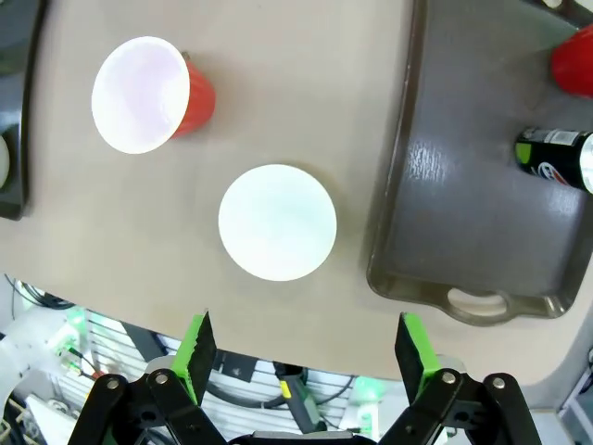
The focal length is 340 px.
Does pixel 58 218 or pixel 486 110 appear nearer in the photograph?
pixel 486 110

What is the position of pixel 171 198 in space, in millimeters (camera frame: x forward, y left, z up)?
(369, 149, 36)

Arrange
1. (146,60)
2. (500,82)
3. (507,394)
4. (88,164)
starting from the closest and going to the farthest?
1. (507,394)
2. (146,60)
3. (500,82)
4. (88,164)

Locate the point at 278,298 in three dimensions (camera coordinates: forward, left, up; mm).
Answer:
(390, 27, -80)

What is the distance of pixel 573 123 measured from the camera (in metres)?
0.285

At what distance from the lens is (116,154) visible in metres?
0.362

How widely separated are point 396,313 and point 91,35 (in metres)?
0.519

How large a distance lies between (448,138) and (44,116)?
1.694 ft

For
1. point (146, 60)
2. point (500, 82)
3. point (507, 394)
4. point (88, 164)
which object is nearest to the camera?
point (507, 394)

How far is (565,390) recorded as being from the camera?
1.398m

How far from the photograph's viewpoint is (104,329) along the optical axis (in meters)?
0.624

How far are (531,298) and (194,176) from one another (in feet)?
1.424

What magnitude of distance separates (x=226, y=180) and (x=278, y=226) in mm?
89

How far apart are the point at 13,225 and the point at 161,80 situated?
0.405 m

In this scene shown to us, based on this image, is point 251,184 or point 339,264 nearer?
point 251,184

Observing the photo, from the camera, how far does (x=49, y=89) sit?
344 mm

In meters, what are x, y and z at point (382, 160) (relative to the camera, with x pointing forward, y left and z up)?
(0.332, -0.083, 0.070)

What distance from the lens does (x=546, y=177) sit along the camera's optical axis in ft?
0.850

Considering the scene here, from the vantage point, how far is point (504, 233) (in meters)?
0.332

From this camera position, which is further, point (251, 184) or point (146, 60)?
point (251, 184)

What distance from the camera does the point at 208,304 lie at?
0.404 meters

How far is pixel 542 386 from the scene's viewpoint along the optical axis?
1.396m

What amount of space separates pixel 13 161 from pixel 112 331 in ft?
1.349
